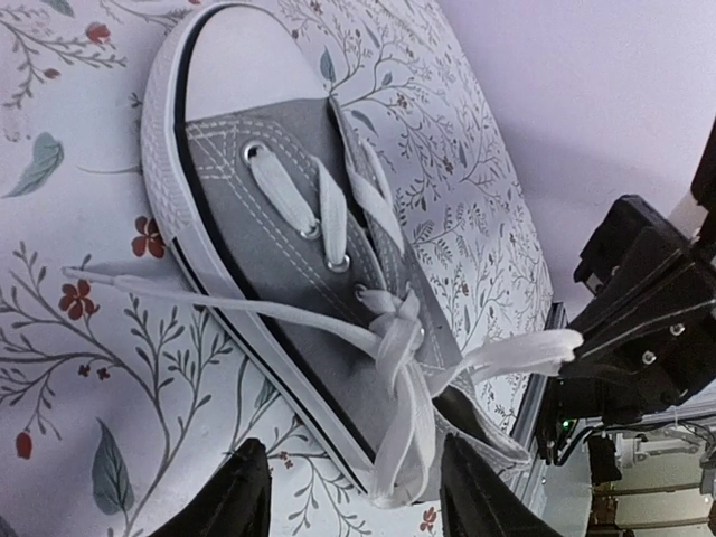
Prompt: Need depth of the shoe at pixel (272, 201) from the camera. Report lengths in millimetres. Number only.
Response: 123

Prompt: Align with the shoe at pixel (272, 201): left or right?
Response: left

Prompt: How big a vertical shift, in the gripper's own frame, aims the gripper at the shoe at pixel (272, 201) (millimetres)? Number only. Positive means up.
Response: 52

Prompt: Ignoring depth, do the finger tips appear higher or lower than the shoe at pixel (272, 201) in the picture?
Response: lower

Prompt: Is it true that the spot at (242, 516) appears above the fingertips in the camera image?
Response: no

